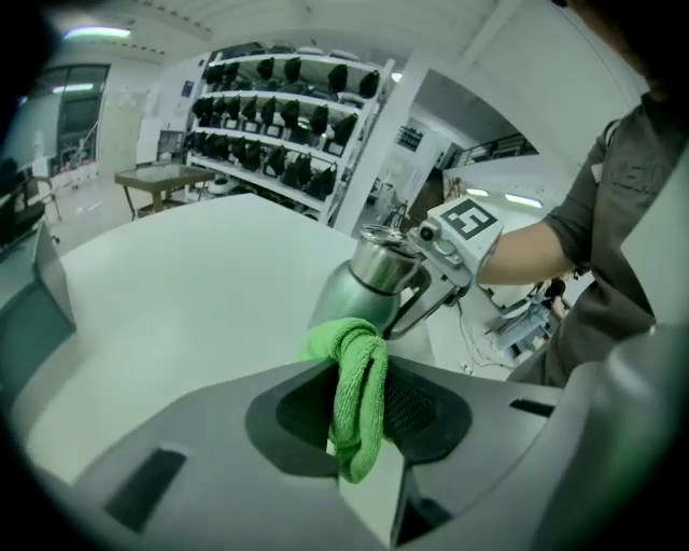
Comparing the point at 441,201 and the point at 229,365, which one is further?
the point at 441,201

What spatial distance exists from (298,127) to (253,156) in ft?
1.613

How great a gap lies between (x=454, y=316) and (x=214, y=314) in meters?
2.942

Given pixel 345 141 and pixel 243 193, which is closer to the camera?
pixel 345 141

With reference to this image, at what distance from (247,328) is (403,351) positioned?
24.7 centimetres

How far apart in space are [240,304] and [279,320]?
5.3cm

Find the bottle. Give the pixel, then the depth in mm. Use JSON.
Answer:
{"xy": [361, 282], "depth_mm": 135}

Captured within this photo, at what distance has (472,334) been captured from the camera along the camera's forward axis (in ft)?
7.056

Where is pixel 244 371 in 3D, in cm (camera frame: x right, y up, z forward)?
(-10.0, -9.2, 12.6)

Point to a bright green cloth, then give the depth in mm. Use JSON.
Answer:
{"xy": [354, 392], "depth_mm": 78}

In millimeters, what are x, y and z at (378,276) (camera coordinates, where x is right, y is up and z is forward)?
(23, 0, 129)

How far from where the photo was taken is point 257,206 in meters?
0.419

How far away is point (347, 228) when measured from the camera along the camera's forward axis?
1961 millimetres

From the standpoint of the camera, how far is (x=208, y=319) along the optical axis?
14.3 cm

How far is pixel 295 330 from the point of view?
188mm

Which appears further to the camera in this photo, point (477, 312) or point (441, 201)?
point (441, 201)

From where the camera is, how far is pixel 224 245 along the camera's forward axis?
9.47 inches

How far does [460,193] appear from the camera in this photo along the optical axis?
13.580 feet

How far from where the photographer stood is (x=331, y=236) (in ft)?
1.494
